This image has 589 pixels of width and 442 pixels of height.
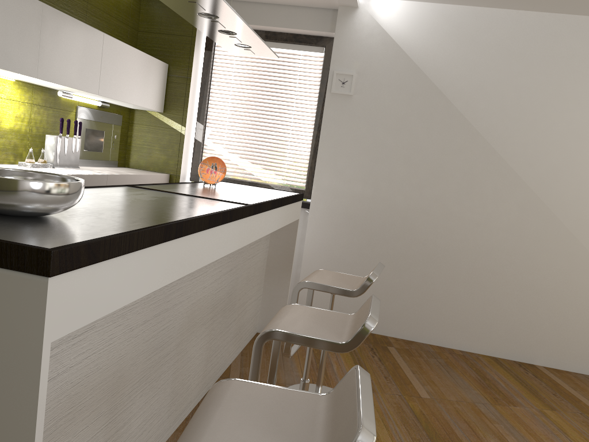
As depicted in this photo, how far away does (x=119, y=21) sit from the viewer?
14.2ft

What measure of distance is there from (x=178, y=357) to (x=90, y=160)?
2.43 metres

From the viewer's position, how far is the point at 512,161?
13.3ft

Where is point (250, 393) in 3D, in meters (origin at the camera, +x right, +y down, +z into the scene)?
(-0.12, 0.46, 1.36)

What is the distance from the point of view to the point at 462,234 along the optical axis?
4175mm

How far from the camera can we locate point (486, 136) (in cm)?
408

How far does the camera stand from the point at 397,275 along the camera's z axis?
4304 millimetres

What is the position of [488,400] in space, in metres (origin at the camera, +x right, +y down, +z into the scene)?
(1.26, 1.17, 3.33)

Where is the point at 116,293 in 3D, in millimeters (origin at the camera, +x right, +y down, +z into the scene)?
(-442, 181, 1267)

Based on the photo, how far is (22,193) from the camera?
1.22m

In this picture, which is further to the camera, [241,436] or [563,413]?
[563,413]

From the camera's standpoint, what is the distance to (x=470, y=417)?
306 centimetres

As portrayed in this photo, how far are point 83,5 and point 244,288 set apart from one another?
2.45 meters

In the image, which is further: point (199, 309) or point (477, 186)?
point (477, 186)

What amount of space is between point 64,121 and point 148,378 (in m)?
2.50

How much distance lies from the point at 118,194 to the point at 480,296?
3.16m

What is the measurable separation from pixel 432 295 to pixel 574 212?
128 centimetres

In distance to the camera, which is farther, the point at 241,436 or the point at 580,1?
the point at 580,1

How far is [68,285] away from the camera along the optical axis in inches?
41.8

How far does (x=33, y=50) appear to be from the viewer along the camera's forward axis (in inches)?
115

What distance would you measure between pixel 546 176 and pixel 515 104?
2.04 ft

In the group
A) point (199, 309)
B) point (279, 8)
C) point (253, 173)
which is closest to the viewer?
point (199, 309)

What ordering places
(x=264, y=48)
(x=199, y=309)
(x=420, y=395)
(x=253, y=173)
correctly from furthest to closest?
1. (x=253, y=173)
2. (x=420, y=395)
3. (x=264, y=48)
4. (x=199, y=309)
